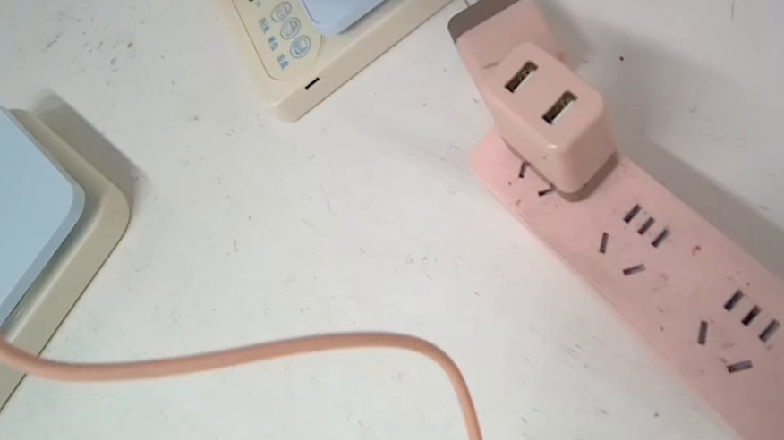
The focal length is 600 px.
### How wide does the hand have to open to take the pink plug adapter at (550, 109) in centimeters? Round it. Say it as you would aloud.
three centimetres

